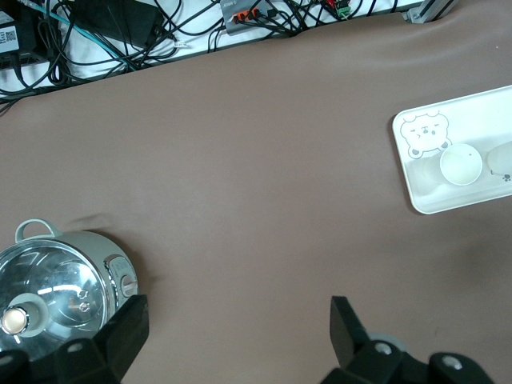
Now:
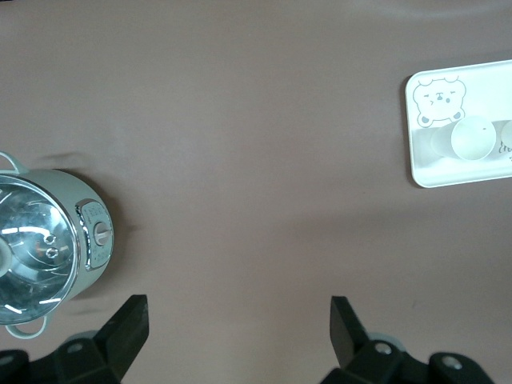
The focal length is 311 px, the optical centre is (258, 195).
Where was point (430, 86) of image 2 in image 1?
[414, 121]
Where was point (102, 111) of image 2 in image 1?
[124, 175]
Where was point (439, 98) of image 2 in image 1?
[425, 131]
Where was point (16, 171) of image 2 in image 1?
[52, 235]
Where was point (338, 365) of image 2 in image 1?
on the gripper
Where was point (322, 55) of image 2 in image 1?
[313, 106]
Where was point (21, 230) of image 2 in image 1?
[55, 289]
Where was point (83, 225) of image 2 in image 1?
[111, 278]
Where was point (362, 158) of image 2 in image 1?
[362, 192]
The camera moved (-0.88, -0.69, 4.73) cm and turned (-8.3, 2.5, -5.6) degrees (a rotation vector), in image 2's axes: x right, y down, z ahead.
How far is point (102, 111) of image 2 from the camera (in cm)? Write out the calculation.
In image 1: (124, 175)
Lens distortion: small
Corrected for the turn = (124, 175) rotated by (8.3, -2.5, 5.6) degrees = (109, 114)
Disparity in x = 109 − 102 = 7 px, too small to triangulate
Estimated depth ≈ 59.1 cm
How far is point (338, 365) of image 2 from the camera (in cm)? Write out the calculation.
In image 1: it moves with the camera, so can't triangulate
Estimated depth ≈ 65.0 cm
